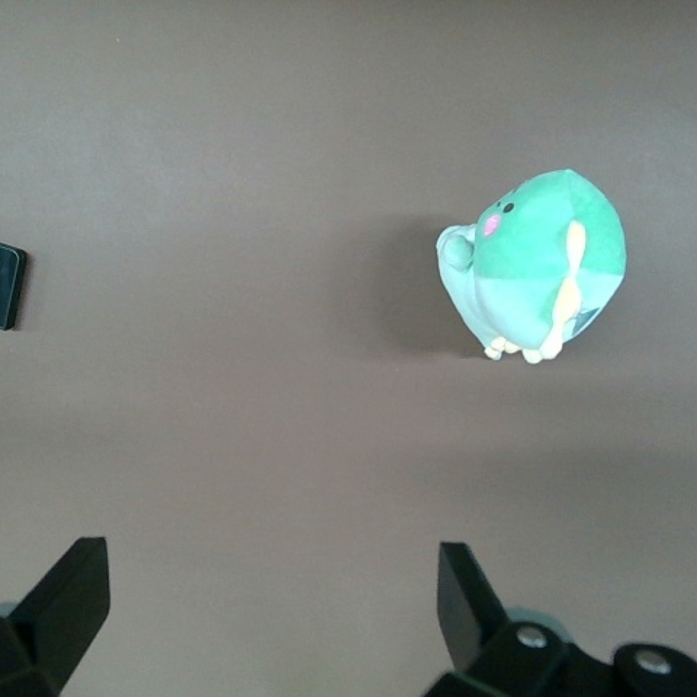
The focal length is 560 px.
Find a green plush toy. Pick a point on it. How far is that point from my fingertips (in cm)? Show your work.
Where the fingertips would meet: pixel (278, 555), depth ~ 16.4 cm
Green plush toy: pixel (530, 275), depth ~ 38.2 cm
Forward = object depth - fingertip depth = 38.2 - 16.4 = 21.8 cm
Right of the fingertips ~ 15.7 cm
Down from the fingertips ~ -11.1 cm
Straight-line distance = sqrt(forward**2 + right**2 + down**2) = sqrt(21.8**2 + 15.7**2 + (-11.1)**2) = 29.1 cm
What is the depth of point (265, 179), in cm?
55.0
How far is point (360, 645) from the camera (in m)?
0.625
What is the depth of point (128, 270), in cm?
57.3
